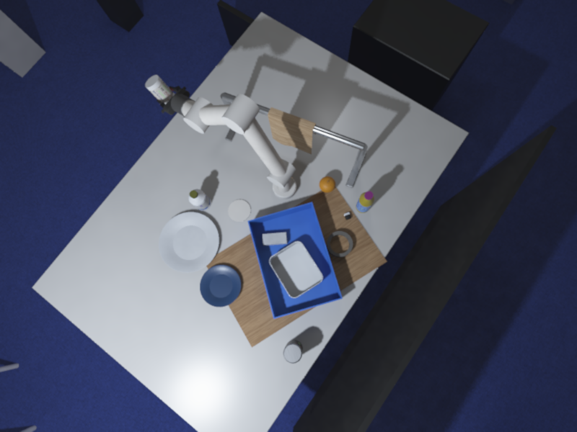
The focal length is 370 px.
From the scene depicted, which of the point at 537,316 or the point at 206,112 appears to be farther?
the point at 537,316

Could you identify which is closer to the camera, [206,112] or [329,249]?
[206,112]

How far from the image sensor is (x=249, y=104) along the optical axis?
100.1cm

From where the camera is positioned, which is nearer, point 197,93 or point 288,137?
point 288,137

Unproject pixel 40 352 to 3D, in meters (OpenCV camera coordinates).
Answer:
(-1.523, 0.838, 2.272)

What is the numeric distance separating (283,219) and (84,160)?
177.6 centimetres

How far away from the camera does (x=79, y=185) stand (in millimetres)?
2501

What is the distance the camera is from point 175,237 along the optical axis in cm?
150.8

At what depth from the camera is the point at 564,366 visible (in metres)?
2.082

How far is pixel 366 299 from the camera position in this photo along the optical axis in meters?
2.225

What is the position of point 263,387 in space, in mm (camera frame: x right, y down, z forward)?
(-92, 632, 1367)

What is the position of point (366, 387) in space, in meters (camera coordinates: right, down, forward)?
(0.269, 0.594, 1.285)

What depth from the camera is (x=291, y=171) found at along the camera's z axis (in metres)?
1.330

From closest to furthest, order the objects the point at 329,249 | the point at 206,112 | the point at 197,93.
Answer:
the point at 206,112
the point at 329,249
the point at 197,93

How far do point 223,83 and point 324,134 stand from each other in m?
0.622

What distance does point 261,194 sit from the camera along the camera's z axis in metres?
1.531

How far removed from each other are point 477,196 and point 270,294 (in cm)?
96.5

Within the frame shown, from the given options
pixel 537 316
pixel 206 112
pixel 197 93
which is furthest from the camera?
pixel 537 316

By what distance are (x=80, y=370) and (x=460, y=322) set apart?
228.2 cm

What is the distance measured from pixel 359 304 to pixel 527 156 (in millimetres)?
1264

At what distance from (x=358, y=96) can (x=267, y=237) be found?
28.79 inches

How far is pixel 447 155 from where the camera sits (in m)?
1.521

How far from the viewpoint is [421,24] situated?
189.9cm
